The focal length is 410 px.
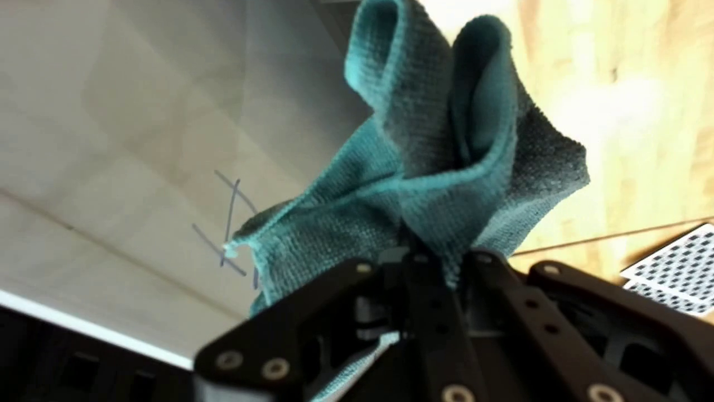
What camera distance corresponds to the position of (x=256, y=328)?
0.303 ft

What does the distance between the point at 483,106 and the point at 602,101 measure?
0.559m

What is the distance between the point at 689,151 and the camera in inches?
25.67

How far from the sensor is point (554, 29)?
507 millimetres

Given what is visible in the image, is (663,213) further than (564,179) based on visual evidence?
Yes

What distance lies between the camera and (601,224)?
81.0 cm

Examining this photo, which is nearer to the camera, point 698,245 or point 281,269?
point 281,269

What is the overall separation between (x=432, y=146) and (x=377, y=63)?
3.3 centimetres

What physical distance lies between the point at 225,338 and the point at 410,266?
0.059m

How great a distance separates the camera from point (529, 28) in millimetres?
506

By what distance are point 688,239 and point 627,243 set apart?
4.01 inches

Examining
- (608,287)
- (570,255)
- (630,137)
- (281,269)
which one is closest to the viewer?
(608,287)

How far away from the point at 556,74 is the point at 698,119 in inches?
9.56

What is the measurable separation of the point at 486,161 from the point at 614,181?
71.1 cm

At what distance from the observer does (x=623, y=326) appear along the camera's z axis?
0.342ft

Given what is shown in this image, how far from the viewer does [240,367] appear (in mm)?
81

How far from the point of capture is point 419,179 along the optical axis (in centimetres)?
13.8

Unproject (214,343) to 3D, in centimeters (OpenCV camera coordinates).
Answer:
(-3.1, 3.1, 8.8)

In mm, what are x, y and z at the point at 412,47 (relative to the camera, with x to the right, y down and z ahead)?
(17, -47, 125)

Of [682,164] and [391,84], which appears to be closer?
[391,84]

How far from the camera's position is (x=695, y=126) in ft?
2.014

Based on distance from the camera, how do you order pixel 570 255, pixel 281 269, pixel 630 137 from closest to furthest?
pixel 281 269
pixel 630 137
pixel 570 255

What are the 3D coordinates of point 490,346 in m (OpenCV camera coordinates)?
(0.030, 0.032, 0.092)
